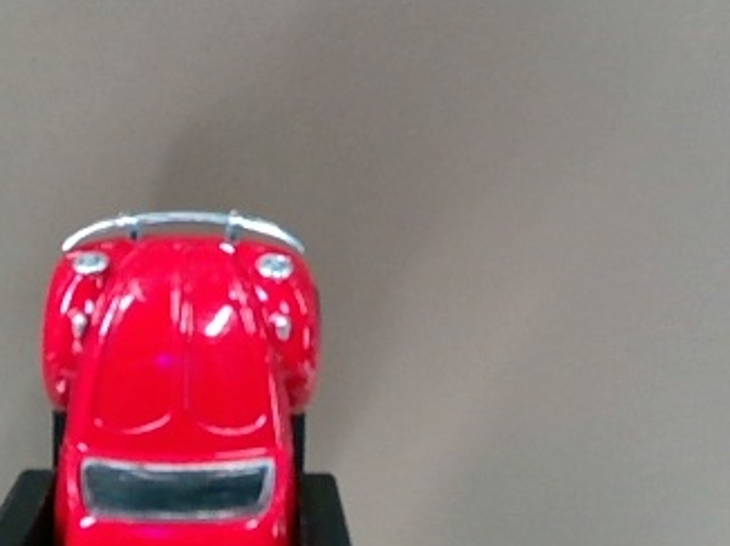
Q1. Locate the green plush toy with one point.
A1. can't see any green plush toy

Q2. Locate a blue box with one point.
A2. not in view

Q3. How far does the camera sit from the toy at pixel (178, 426) in mm? Number only.
A3. 127

